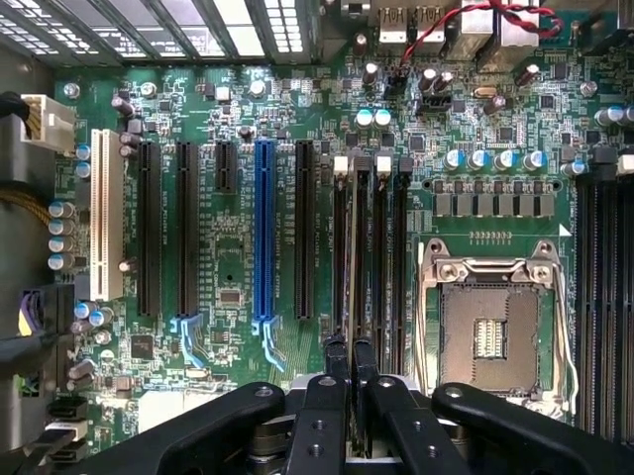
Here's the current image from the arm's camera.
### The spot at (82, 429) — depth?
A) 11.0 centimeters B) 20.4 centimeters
B) 20.4 centimeters

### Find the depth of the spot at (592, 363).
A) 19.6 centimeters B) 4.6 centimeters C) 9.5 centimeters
A) 19.6 centimeters

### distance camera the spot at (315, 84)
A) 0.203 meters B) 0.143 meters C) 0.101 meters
A) 0.203 meters

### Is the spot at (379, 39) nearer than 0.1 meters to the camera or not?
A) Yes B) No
B) No

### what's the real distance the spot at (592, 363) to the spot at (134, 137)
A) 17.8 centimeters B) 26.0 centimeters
B) 26.0 centimeters

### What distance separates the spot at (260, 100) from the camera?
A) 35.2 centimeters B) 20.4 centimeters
B) 20.4 centimeters

